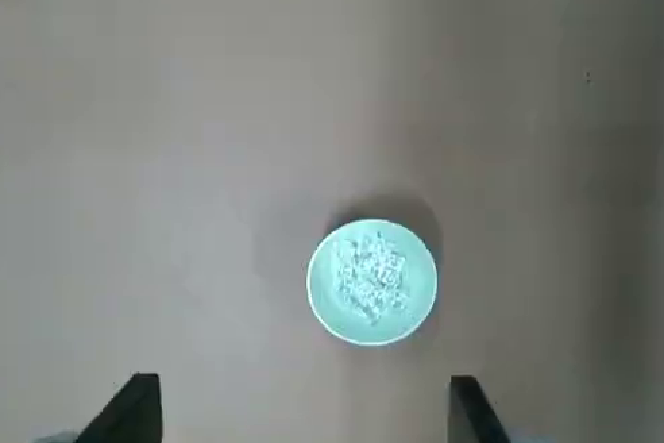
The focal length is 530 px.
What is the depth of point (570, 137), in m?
0.572
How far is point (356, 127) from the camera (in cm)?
57.0
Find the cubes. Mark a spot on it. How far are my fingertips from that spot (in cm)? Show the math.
Where the fingertips would meet: at (307, 386), depth: about 15.6 cm
Cubes: at (373, 276), depth: about 57.6 cm
Ahead = object depth - fingertip depth = 57.6 - 15.6 = 42.0 cm
Right of the fingertips: about 4.9 cm
Down from the fingertips: about 1.4 cm
Straight-line distance = sqrt(ahead^2 + right^2 + down^2) = sqrt(42.0^2 + 4.9^2 + 1.4^2) = 42.3 cm
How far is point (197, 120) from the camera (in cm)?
56.9
